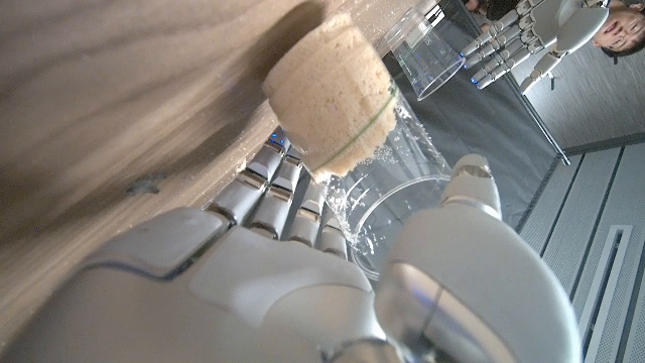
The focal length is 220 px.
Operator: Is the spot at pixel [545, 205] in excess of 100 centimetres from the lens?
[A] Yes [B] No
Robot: [A] Yes
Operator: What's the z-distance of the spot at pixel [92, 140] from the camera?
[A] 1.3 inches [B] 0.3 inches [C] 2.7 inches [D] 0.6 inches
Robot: [C] 2.7 inches
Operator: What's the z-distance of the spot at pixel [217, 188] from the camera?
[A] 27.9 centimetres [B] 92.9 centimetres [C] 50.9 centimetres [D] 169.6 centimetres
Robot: [A] 27.9 centimetres
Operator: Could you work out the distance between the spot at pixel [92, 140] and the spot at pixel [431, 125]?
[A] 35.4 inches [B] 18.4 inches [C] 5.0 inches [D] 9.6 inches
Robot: [A] 35.4 inches
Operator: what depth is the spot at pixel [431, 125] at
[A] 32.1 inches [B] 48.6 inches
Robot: [A] 32.1 inches
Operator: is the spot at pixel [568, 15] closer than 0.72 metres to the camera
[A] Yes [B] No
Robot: [A] Yes
